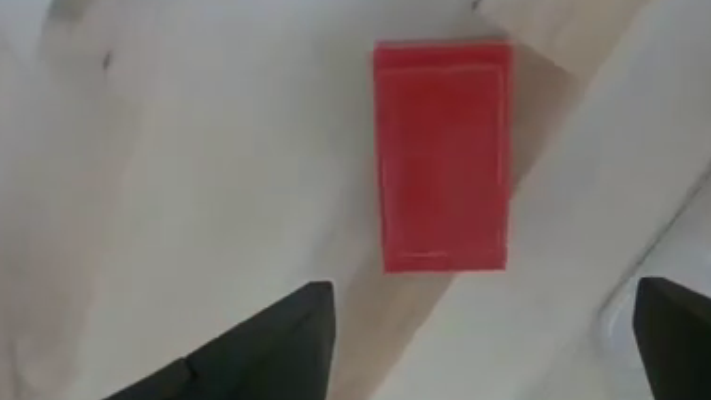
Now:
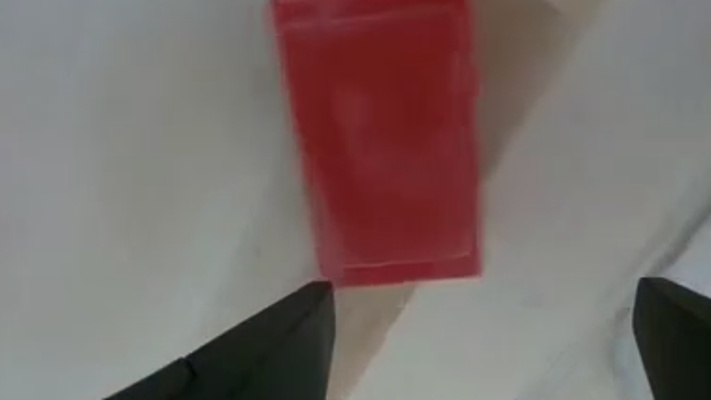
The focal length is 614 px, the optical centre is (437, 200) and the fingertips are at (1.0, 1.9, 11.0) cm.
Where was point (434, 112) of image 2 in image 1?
[480, 139]
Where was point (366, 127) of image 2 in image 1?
[430, 148]
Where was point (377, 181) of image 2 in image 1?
[436, 188]
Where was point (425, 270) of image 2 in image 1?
[466, 262]
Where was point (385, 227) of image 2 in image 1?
[439, 223]
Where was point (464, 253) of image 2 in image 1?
[496, 250]
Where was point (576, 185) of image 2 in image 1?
[579, 201]
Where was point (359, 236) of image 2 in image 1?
[417, 231]
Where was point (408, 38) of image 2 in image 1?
[466, 85]
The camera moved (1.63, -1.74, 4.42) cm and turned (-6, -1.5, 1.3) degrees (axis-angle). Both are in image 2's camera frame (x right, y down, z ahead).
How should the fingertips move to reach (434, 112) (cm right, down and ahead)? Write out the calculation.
In image 1: (480, 139)
Lens distortion: small
With the camera's turn undone = (480, 139) rotated by (6, 1.5, -1.3) degrees = (495, 72)
Disparity in x = 495 − 434 = 61 px
Pixels from centre = 495 − 437 = 58 px
Depth = (focal length × move right − pixels from centre × move ahead) ÷ disparity = (614 × 1.63 − 58 × 4.42) ÷ 61 = (1000.82 − 256.36) ÷ 61 = 744.46 ÷ 61 = 12.2 cm
Right of the camera = (x − centre x) × depth ÷ focal length = (434 − 437) × 12.2 ÷ 614 = -0.1 cm
Down from the camera = (y − centre y) × depth ÷ focal length = (112 − 200) × 12.2 ÷ 614 = -1.7 cm
From the fingertips = (right, down, depth) − fingertips = (-0.1, -1.7, 12.2) − (1.0, 1.9, 11.0) = (-1.1, -3.6, 1.2) cm
Would closing now pinch that exact spot? no
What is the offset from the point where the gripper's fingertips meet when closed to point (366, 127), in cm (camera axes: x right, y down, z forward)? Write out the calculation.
In image 1: (430, 148)
Lens distortion: small
With the camera's turn undone = (430, 148) rotated by (6, 1.5, -1.3) degrees = (444, 82)
Disparity in x = 444 − 366 = 78 px
Pixels from centre = 444 − 437 = 7 px
Depth = (focal length × move right − pixels from centre × move ahead) ÷ disparity = (614 × 1.63 − 7 × 4.42) ÷ 78 = (1000.82 − 30.94) ÷ 78 = 969.88 ÷ 78 = 12.4 cm
Right of the camera = (x − centre x) × depth ÷ focal length = (366 − 437) × 12.4 ÷ 614 = -1.4 cm
Down from the camera = (y − centre y) × depth ÷ focal length = (127 − 200) × 12.4 ÷ 614 = -1.5 cm
From the fingertips = (right, down, depth) − fingertips = (-1.4, -1.5, 12.4) − (1.0, 1.9, 11.0) = (-2.4, -3.4, 1.4) cm
Would closing now pinch that exact spot? no
